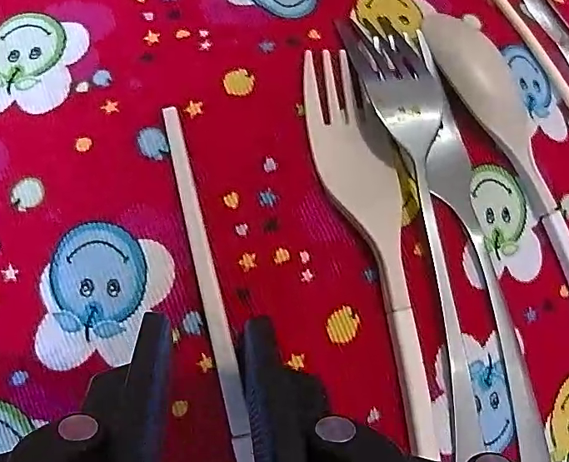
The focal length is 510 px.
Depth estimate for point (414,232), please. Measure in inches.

5.8 in

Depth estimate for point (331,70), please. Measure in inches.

6.0 in

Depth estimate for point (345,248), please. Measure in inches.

5.6 in

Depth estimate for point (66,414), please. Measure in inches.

4.5 in

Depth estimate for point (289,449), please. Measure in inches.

3.1 in

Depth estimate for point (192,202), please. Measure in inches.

5.2 in

